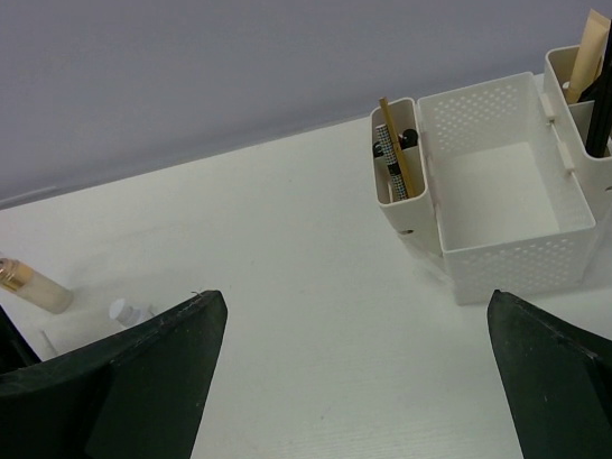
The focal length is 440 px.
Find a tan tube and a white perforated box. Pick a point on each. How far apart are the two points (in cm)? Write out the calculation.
Tan tube: pixel (590, 52), depth ≈ 36.9 cm
White perforated box: pixel (516, 220), depth ≈ 46.7 cm
Difference in the image plane ≈ 14.1 cm
Depth difference = 46.7 − 36.9 = 9.8 cm
Distance = √(difference in the image plane² + depth difference²) = √(14.1² + 9.8²) = 17.2 cm
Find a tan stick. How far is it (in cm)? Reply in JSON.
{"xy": [383, 100], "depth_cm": 39.2}
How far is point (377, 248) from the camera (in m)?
0.500
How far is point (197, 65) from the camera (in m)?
0.595
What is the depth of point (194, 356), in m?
0.123
